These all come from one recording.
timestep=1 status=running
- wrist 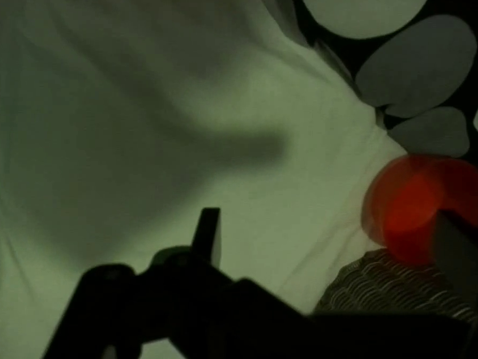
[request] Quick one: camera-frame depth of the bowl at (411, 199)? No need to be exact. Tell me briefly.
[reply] Estimated at 43 cm.
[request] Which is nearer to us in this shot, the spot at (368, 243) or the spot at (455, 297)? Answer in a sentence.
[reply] The spot at (455, 297) is nearer.
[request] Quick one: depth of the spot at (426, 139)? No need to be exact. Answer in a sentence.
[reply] It's roughly 39 cm from the lens.
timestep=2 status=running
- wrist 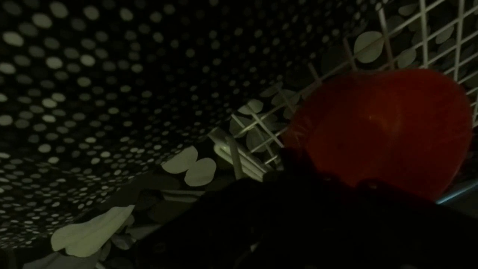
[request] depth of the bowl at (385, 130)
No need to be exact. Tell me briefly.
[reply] Somewhere near 21 cm.
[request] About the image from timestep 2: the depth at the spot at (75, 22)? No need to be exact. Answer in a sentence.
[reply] The depth is 10 cm.
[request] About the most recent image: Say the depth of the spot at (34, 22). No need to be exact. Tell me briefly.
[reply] Close to 9 cm.
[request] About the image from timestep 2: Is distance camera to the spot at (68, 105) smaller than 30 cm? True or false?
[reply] True.
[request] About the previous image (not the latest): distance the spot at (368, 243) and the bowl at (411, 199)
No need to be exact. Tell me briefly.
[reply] Best guess: 7 cm.
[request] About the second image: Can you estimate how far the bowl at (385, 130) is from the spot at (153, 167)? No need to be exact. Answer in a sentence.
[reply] The distance is about 17 cm.
